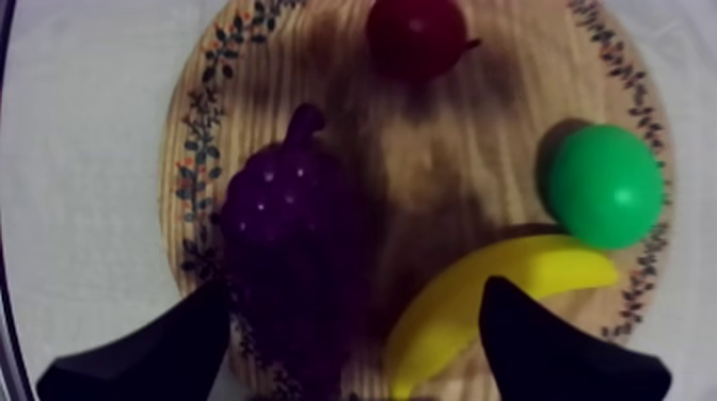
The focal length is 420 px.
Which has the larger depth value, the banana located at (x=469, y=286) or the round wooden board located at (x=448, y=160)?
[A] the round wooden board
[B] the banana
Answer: A
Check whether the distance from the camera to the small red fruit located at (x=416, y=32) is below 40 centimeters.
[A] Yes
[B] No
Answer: A
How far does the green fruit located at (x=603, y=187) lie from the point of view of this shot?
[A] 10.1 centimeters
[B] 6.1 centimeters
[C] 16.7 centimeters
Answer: C
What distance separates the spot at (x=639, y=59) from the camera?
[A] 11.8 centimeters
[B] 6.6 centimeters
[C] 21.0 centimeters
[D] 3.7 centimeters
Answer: C
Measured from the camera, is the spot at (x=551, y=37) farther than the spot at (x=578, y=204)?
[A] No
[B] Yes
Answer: B
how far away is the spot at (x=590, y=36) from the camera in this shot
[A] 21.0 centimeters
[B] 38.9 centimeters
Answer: A
